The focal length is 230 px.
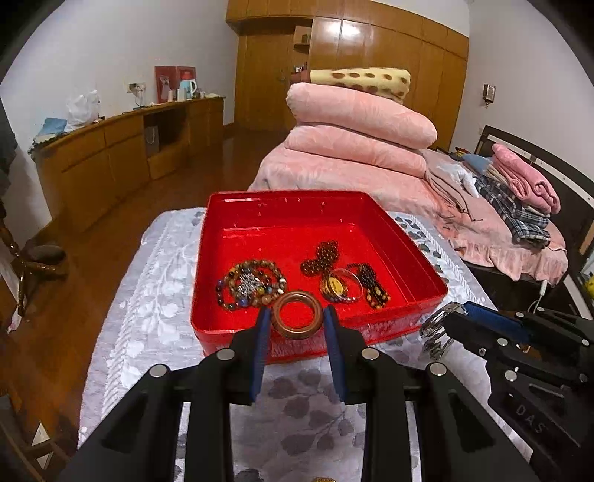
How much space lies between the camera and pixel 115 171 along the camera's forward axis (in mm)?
1087

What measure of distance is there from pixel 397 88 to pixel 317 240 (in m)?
0.878

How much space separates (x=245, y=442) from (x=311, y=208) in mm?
329

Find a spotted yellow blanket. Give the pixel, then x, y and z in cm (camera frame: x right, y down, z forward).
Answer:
(362,82), at (26.9, -70.4, 71.8)

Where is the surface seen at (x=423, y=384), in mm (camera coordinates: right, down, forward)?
(45, 47, 63)

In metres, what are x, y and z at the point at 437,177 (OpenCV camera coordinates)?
(0.627, -0.336, 0.841)

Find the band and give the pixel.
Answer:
[440, 326]

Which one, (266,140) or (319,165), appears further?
(266,140)

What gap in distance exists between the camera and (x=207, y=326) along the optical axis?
194 millimetres

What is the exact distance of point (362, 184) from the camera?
0.755 metres

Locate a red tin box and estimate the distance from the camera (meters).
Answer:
[416, 260], 0.258 meters

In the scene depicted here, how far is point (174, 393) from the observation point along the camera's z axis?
62 millimetres

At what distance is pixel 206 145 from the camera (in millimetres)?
2196

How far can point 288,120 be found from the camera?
323.2 centimetres

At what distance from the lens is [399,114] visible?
73.5 cm

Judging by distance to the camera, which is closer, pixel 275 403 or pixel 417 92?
pixel 275 403

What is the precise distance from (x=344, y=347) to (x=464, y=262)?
96.9cm

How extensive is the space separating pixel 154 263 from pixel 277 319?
0.810 feet

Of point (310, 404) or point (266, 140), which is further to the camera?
point (266, 140)

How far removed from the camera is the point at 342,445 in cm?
13.9

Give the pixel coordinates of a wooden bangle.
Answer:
(297, 314)
